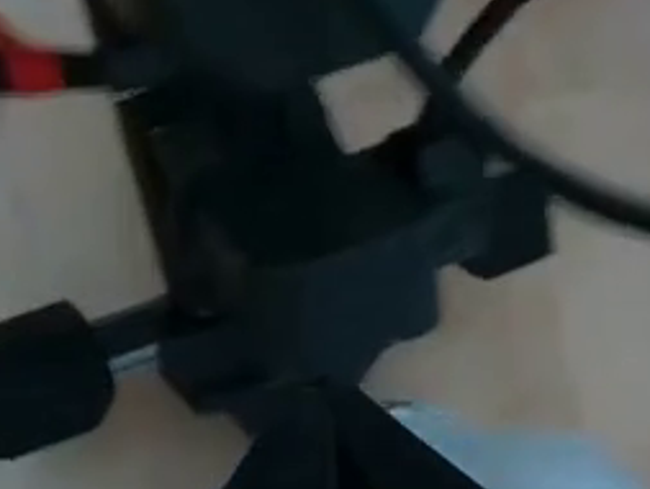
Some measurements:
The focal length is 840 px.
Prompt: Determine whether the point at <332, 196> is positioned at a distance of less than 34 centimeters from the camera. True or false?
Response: true

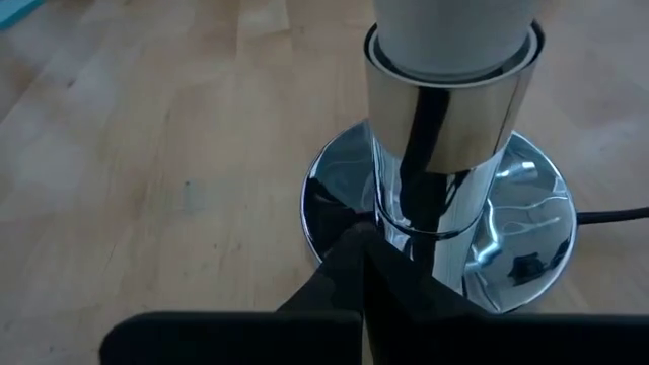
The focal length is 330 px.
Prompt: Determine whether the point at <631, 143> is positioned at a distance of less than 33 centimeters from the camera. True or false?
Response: true

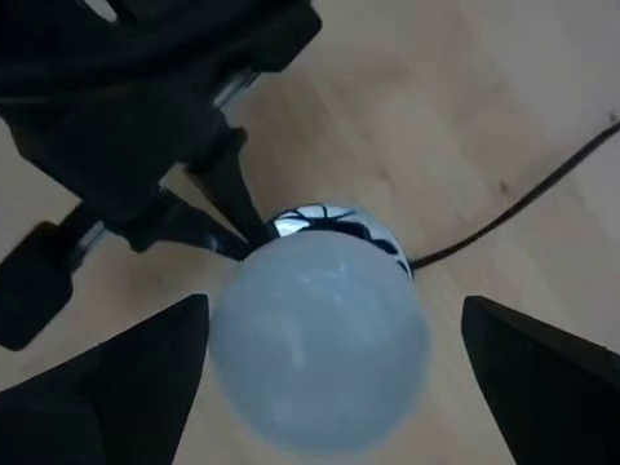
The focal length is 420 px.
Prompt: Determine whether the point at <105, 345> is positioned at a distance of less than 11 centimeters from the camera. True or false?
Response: true

